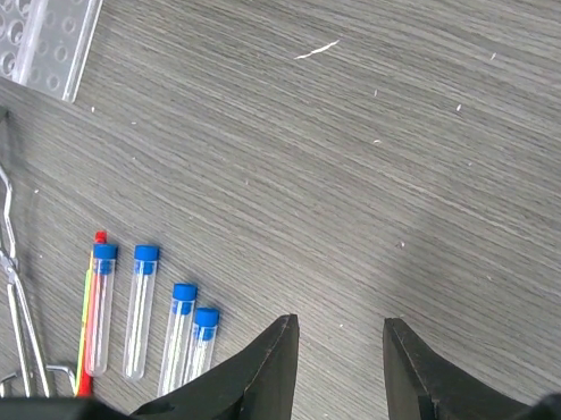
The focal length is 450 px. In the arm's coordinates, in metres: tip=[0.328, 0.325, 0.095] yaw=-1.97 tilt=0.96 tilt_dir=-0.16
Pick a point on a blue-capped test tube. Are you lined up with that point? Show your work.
Blue-capped test tube: pixel (145, 252)
Where the gripper would land if it went straight down: (393, 316)
Error right in the picture ≈ -0.146 m
Error up in the picture ≈ 0.036 m
Picture right, in the arm's axes = (cos(yaw), sin(yaw)) = (cos(-1.97), sin(-1.97)) = (-0.389, -0.921)
Picture up, in the arm's axes = (-sin(yaw), cos(yaw)) = (0.921, -0.389)
Move = error right * picture right + error up * picture up = -0.146 * (-0.389, -0.921) + 0.036 * (0.921, -0.389) = (0.090, 0.120) m
Target = tip + move = (0.328, 0.325) + (0.090, 0.120) = (0.418, 0.445) m
Distance to move = sqrt(0.090^2 + 0.120^2) = 0.150 m
Lined up (within 0.02 m)? 0.150 >= 0.02, so no
